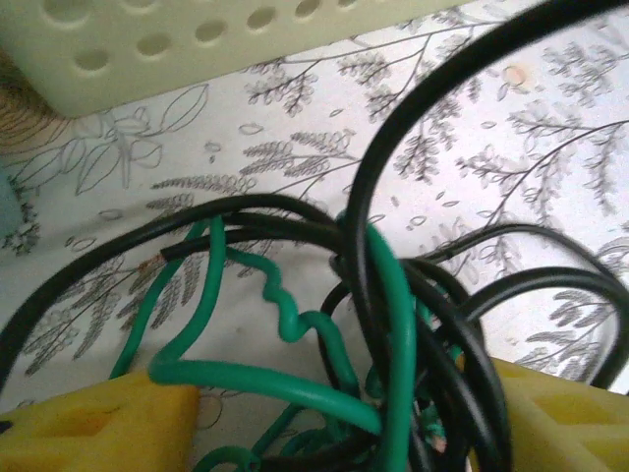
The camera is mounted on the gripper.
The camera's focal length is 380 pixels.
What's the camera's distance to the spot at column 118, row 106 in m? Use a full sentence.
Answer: Along the camera's viewing axis, the spot at column 118, row 106 is 0.113 m out.
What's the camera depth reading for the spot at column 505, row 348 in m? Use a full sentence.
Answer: The distance from the camera to the spot at column 505, row 348 is 0.118 m.
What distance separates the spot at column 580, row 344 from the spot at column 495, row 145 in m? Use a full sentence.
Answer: The spot at column 580, row 344 and the spot at column 495, row 145 are 0.073 m apart.
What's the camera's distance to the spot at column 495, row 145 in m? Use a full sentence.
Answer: The estimated depth of the spot at column 495, row 145 from the camera is 0.138 m.
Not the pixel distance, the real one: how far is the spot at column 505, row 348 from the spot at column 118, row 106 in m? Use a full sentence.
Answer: The direct distance between the spot at column 505, row 348 and the spot at column 118, row 106 works out to 0.138 m.
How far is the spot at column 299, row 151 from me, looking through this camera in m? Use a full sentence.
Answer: In camera coordinates, the spot at column 299, row 151 has a depth of 0.121 m.
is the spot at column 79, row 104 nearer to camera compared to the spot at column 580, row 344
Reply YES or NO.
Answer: YES.
